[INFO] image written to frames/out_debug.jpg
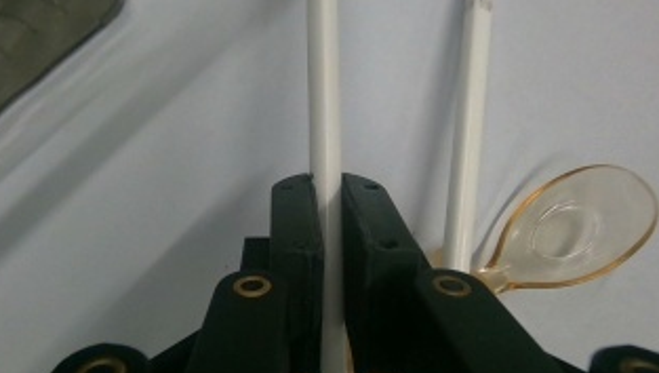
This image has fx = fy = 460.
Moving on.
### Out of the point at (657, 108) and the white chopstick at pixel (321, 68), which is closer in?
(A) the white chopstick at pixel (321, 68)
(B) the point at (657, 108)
A

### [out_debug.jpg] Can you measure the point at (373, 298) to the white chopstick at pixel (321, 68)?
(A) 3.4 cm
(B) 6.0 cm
B

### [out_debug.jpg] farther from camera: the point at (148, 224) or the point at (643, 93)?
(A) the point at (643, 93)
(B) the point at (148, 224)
A

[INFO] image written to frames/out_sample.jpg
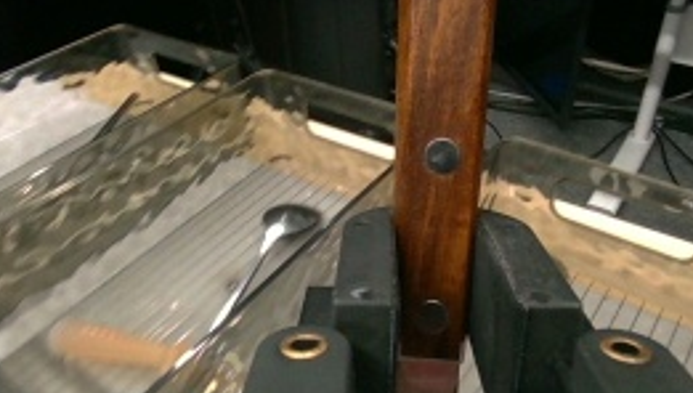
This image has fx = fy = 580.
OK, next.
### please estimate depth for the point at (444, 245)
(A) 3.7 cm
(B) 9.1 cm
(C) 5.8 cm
B

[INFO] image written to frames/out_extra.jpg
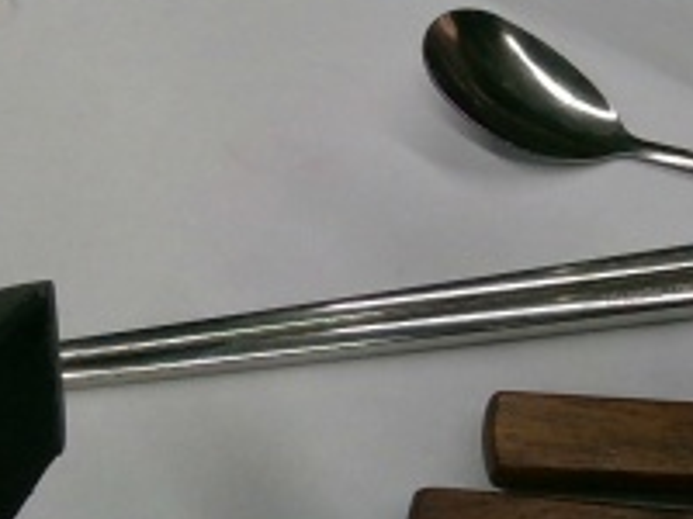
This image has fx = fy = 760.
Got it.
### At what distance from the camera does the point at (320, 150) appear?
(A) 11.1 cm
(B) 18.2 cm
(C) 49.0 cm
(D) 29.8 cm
B

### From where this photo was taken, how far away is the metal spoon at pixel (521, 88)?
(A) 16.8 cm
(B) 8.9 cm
A

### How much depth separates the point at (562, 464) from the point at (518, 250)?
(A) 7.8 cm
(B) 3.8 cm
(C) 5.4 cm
B

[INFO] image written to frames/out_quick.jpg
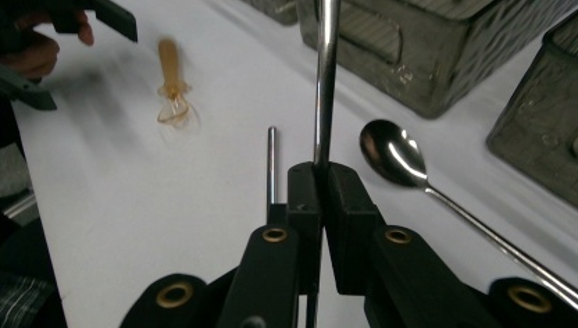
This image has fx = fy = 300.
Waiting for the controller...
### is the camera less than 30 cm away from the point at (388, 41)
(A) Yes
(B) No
A

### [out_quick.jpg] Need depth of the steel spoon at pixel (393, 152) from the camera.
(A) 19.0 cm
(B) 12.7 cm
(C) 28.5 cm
A

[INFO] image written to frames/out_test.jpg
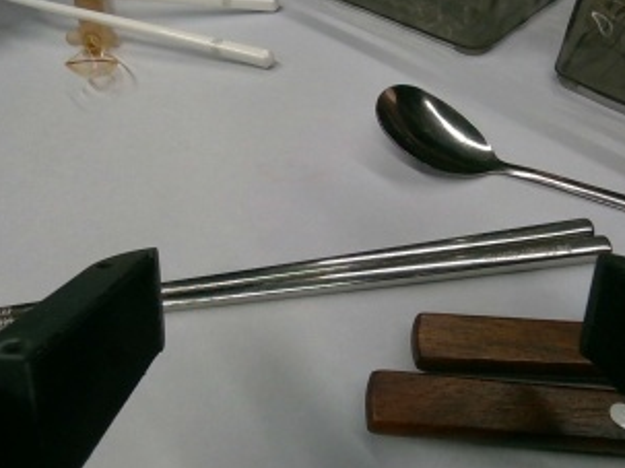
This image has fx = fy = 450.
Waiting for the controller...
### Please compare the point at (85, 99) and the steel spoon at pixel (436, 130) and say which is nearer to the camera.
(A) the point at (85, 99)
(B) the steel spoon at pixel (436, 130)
B

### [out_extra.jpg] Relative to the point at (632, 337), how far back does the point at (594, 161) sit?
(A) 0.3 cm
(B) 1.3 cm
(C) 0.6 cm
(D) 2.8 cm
D

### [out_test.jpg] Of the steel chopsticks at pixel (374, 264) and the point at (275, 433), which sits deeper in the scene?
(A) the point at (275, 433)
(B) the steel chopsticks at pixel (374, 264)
B

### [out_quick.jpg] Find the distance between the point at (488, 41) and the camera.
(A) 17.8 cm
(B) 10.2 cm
A

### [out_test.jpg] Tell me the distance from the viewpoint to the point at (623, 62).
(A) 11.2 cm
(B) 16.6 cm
B

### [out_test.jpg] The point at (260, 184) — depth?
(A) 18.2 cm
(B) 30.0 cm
A

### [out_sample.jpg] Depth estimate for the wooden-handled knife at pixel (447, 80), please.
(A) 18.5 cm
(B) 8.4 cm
B

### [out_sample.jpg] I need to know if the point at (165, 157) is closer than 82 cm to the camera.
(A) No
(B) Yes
B

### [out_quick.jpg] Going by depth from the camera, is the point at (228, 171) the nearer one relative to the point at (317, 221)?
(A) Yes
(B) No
B

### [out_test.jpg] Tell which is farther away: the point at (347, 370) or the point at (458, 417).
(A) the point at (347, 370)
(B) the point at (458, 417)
A

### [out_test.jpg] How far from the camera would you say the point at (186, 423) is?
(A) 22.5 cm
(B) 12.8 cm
B

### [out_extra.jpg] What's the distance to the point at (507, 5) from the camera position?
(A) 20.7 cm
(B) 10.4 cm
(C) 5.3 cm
A

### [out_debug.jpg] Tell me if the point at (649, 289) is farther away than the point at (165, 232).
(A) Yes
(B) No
A

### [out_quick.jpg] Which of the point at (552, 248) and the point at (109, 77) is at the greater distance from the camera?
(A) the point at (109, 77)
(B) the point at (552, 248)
A

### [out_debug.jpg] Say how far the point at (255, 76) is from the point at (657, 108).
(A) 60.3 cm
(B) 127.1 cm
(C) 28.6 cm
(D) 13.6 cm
D

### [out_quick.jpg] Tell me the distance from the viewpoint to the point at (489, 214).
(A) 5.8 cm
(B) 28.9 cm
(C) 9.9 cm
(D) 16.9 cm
D

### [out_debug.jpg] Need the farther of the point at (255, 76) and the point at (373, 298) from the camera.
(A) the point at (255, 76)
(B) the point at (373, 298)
A

